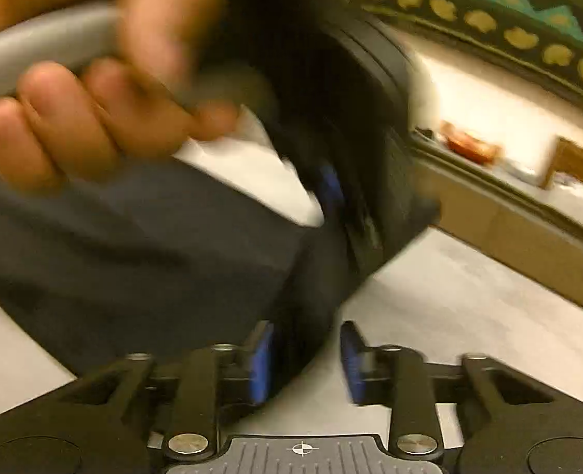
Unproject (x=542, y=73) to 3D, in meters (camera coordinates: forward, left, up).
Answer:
(1.249, -1.007, 0.679)

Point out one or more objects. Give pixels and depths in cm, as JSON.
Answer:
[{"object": "dark wall hanging", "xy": [512, 31], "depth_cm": 124.8}]

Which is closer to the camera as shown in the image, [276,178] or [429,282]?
[429,282]

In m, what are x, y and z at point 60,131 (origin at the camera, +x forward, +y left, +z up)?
(0.104, 0.072, 0.034)

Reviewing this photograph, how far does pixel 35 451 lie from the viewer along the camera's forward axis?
0.05 m

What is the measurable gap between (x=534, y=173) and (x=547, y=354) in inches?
55.60

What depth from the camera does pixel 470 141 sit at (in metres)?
1.39

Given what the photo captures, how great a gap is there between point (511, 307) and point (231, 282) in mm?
310

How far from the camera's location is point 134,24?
97 mm

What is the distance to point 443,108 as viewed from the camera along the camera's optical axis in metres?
1.59

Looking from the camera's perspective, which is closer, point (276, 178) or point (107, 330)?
point (107, 330)

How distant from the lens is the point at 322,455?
0.06m

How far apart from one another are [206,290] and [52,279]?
0.377 ft

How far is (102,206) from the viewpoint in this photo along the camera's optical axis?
33.4 cm

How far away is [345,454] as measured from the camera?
0.186ft

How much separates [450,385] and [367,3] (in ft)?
5.96

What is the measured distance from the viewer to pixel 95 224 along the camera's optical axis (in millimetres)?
308

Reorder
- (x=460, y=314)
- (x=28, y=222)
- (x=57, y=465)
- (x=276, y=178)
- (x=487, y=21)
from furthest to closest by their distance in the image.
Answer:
(x=487, y=21)
(x=276, y=178)
(x=460, y=314)
(x=28, y=222)
(x=57, y=465)
